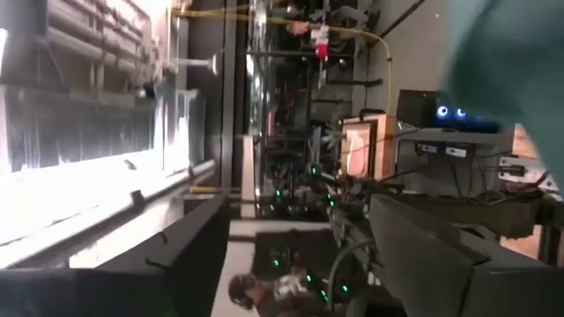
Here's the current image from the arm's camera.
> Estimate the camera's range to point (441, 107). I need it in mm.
Maybe 1783 mm.
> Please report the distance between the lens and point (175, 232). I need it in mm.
71 mm or so.
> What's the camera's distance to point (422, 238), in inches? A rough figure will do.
3 in from the camera.
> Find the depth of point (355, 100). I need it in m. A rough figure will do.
Point (355, 100) sits about 4.78 m away.
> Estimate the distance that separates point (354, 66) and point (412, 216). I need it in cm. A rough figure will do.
Best guess: 478 cm.
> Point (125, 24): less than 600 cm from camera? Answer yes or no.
Yes
